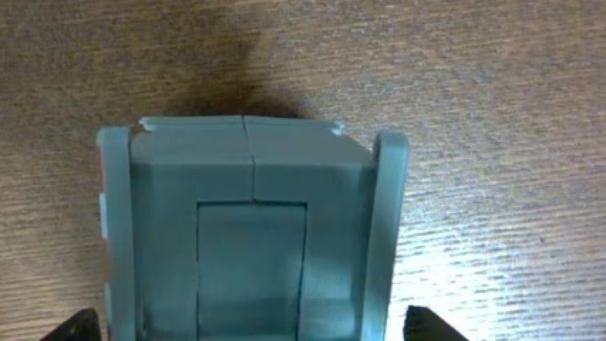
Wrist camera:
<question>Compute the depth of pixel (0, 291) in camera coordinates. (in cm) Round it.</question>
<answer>I'd estimate 13cm.</answer>
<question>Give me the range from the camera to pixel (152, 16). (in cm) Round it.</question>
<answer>Somewhere near 12cm.</answer>
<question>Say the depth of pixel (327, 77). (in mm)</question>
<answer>Somewhere near 133mm.</answer>
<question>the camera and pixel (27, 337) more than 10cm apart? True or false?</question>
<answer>true</answer>
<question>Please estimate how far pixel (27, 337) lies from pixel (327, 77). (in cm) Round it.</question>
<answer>Around 12cm, point to point.</answer>
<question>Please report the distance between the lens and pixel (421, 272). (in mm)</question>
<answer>Pixel (421, 272) sits about 156mm away.</answer>
